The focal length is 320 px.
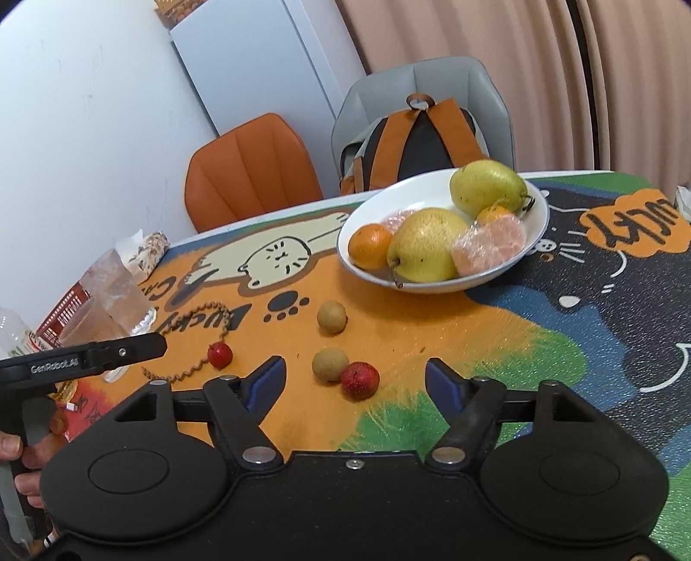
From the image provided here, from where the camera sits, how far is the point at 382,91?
0.73 metres

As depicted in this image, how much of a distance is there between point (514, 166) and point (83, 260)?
3.628 ft

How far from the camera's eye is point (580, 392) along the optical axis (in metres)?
0.15

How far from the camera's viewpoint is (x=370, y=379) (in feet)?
0.69

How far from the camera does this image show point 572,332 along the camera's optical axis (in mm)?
187

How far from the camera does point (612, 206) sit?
0.26 metres

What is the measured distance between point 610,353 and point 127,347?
1.048 feet

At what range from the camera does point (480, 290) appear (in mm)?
252

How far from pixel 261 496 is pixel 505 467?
0.04 m

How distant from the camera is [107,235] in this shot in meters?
0.72

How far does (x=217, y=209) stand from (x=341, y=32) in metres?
0.87

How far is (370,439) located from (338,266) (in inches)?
8.01

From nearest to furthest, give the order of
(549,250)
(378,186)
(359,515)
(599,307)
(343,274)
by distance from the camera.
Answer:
(359,515) → (599,307) → (549,250) → (343,274) → (378,186)

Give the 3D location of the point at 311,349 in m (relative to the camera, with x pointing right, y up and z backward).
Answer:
(-0.037, -0.055, -0.270)

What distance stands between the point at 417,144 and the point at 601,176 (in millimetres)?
406

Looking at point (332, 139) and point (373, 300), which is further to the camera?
point (332, 139)

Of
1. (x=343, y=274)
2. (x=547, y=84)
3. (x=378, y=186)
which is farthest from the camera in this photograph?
(x=547, y=84)

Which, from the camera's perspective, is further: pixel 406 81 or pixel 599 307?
pixel 406 81

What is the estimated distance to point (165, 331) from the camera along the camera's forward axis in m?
0.38

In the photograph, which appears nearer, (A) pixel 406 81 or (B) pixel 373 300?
(B) pixel 373 300

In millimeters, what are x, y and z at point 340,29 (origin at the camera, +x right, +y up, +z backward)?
(-57, 1030, -999)

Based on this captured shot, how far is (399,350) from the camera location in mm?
237

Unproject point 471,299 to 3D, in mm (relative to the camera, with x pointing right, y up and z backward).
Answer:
(94, -12, -248)
